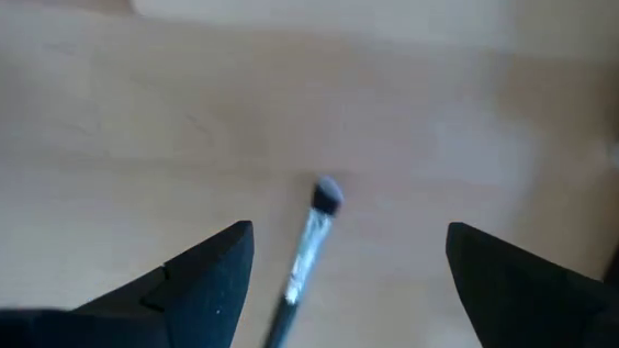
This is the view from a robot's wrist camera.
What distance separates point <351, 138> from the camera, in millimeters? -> Roughly 126 mm from the viewpoint.
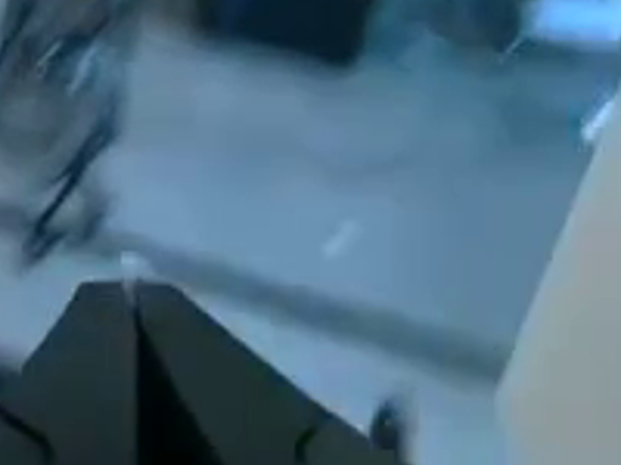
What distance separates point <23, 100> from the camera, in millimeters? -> Roughly 2065 mm from the viewpoint.
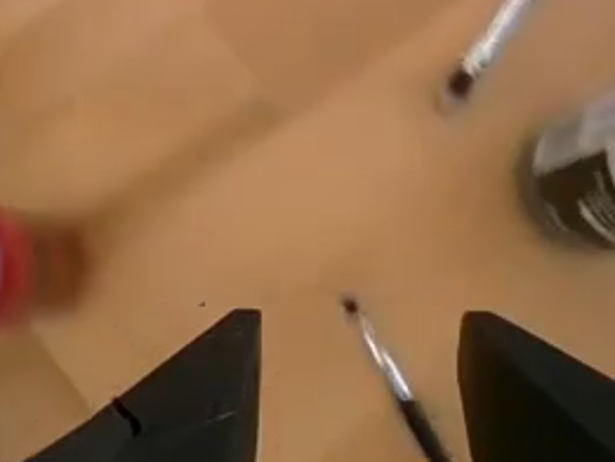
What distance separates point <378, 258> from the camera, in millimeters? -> Roughly 253 mm from the viewpoint.
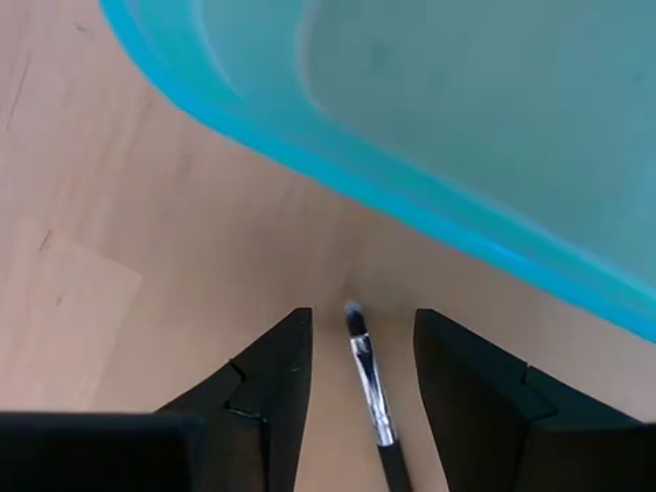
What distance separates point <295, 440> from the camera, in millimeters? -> Roughly 83 mm from the viewpoint.
